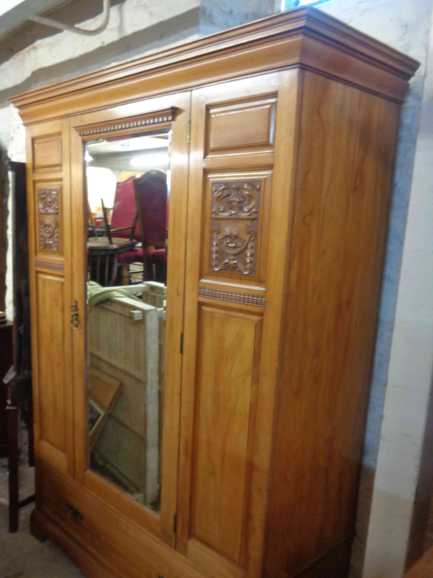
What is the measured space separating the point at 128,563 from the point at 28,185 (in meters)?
1.53

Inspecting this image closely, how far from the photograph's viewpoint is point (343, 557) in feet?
4.82

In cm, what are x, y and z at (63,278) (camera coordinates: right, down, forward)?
(-61, -4, 167)

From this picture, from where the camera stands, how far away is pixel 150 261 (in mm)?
1402

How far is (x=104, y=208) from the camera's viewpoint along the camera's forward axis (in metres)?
1.53

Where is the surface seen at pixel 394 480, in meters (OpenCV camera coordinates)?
(0.56, 0.60, 1.32)

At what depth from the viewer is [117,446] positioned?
1.62 metres

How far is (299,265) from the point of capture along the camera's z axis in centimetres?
104

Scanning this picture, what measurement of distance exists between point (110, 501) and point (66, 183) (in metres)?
1.20

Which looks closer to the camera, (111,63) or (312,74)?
(312,74)

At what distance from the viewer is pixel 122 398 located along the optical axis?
1588 mm

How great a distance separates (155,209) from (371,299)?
743 mm

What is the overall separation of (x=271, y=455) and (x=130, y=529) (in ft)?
2.41

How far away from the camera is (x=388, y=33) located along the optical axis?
1.29 meters

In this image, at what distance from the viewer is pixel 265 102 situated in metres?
1.00

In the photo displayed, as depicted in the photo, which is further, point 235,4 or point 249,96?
point 235,4

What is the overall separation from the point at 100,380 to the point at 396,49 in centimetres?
150

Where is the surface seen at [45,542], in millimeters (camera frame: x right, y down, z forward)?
(-795, 1178, 1960)

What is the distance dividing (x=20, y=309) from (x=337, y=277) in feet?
4.55

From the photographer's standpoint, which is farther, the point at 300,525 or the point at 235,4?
the point at 235,4

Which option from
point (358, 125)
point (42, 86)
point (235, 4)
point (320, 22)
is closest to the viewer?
point (320, 22)

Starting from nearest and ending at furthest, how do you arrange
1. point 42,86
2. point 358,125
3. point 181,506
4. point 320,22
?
1. point 320,22
2. point 358,125
3. point 181,506
4. point 42,86

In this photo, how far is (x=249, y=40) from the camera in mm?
984
